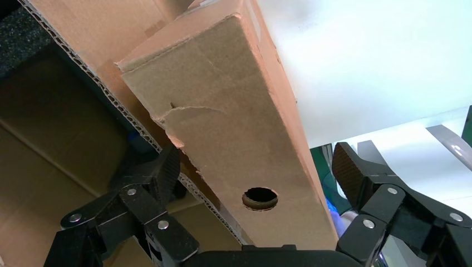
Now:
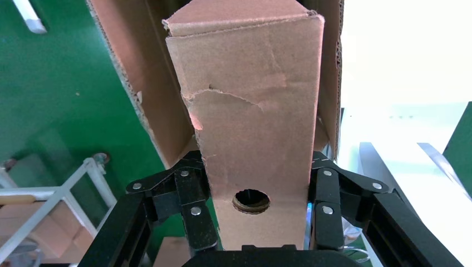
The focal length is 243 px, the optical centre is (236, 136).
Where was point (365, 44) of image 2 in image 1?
[293, 80]
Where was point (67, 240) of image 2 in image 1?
out of view
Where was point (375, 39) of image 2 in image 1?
[304, 72]
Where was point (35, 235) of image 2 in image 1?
out of view
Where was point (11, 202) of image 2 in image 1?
out of view
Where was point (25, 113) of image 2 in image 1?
hidden
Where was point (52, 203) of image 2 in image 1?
out of view
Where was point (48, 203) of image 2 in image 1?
out of view
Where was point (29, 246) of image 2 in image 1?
out of view
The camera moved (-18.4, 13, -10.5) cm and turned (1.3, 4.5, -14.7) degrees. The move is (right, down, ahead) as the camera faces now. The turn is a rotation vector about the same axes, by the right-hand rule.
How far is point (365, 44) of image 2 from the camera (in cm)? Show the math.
Same point in image 1: (293, 80)
Lens distortion: small
With the camera's turn undone = (293, 80) rotated by (-1.3, -4.5, 14.7) degrees = (284, 100)
Disparity in x = 284 - 365 = -81 px
Pixels from centre = 284 - 236 = 48 px
Depth = (focal length * move right - pixels from centre * move ahead) / disparity = (243 * (-18.4) - 48 * (-10.5)) / (-81) = (-4471.2 - (-504)) / (-81) = -3967.2 / (-81) = 49.0 cm
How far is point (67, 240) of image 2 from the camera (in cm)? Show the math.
Same point in image 1: out of view, so can't triangulate
Depth by eye ~ 117.0 cm
